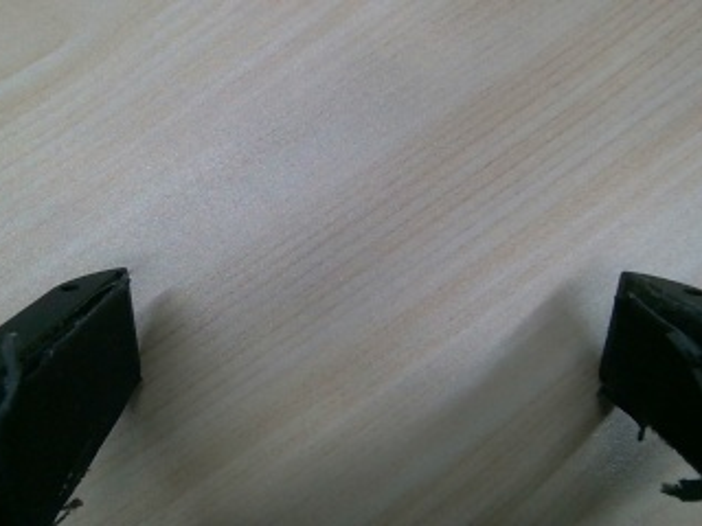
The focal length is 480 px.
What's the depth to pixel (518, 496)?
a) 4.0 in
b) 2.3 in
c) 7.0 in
a)
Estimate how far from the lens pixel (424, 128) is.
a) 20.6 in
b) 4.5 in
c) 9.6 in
b)
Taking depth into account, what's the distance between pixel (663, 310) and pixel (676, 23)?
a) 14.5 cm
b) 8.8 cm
b)
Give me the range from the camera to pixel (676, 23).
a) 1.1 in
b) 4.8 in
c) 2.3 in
b)
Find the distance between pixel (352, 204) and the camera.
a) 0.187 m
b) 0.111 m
b)
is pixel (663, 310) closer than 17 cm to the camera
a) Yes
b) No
a)
